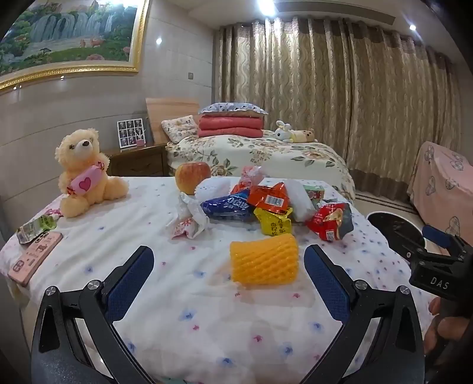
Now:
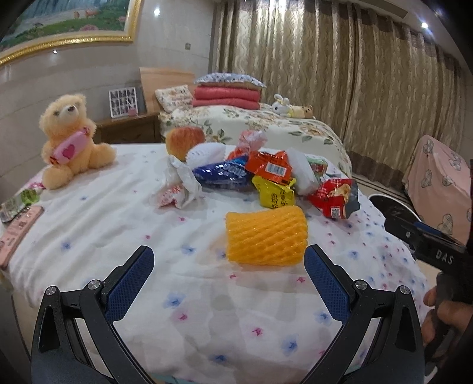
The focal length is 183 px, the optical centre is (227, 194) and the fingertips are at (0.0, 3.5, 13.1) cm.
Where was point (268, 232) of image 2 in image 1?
[265, 257]
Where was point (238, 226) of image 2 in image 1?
[239, 252]
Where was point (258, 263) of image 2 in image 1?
[258, 283]
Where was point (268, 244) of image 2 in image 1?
[265, 267]
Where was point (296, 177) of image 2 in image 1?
[293, 207]
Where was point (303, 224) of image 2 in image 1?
[294, 249]
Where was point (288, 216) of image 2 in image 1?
[281, 243]
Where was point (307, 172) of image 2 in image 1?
[304, 201]
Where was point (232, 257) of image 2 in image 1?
[236, 278]
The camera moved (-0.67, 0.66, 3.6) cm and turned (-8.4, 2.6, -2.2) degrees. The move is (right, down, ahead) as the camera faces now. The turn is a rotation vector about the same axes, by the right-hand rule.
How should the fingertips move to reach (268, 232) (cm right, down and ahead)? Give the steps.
Match in image 1: (265, 257)
Lens distortion: small
Corrected for the turn = (265, 257) rotated by (8.4, -2.6, 2.2) degrees = (253, 229)
Shift in x = 253 − 268 = -15 px
Pixels from centre = 253 − 227 = 26 px
Depth = (focal length × move right − pixels from centre × move ahead) ÷ shift = (183 × (-0.67) − 26 × 3.6) ÷ (-15) = (-122.61 − 93.6) ÷ (-15) = -216.21 ÷ (-15) = 14.4 cm
Right of the camera ≈ 3.4 cm
Down from the camera ≈ 3.2 cm
Offset = (right, down, depth) − fingertips = (3.4, 3.2, 14.4) − (0.0, 3.5, 13.1) = (3.4, -0.3, 1.3) cm
Between the fingers? maybe
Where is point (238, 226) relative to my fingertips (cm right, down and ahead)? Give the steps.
Match in image 1: (239, 252)
Lens distortion: small
Corrected for the turn = (239, 252) rotated by (8.4, -2.6, 2.2) degrees = (229, 224)
Shift in x = 229 − 238 = -9 px, too small to triangulate
Estimated depth ≈ 15.7 cm
Right of the camera = (x − centre x) × depth ÷ focal length = (238 − 227) × 15.7 ÷ 183 = 0.9 cm
Down from the camera = (y − centre y) × depth ÷ focal length = (226 − 194) × 15.7 ÷ 183 = 2.7 cm
Offset = (right, down, depth) − fingertips = (0.9, 2.7, 15.7) − (0.0, 3.5, 13.1) = (0.9, -0.8, 2.6) cm
Between the fingers? no
